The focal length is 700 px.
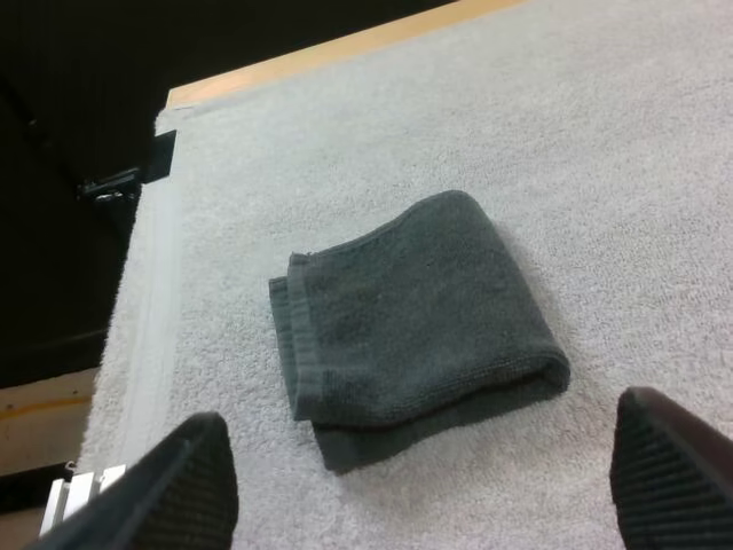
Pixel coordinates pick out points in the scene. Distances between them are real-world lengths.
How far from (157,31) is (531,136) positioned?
566 millimetres

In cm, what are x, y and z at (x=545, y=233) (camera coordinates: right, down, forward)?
(10.1, -3.3, 42.9)

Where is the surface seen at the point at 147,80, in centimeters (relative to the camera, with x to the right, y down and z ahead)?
(-30.1, -26.6, 90.4)

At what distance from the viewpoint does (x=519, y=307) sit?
0.370m

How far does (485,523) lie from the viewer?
0.316 m

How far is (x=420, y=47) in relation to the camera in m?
0.631

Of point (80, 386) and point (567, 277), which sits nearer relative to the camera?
point (567, 277)

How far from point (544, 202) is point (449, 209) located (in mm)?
63

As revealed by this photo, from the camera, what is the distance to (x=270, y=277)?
0.476m

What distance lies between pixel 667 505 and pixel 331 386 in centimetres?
27.8

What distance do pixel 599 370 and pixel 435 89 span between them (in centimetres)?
31.0

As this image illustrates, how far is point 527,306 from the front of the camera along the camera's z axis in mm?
370

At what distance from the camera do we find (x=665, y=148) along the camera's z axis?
1.473 ft

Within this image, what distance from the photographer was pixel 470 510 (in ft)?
1.058

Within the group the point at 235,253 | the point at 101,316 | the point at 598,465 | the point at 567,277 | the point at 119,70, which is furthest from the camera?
the point at 101,316

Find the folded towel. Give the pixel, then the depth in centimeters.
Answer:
(412, 322), 38.4 centimeters

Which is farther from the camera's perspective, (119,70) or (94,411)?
(119,70)

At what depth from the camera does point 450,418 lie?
0.352m
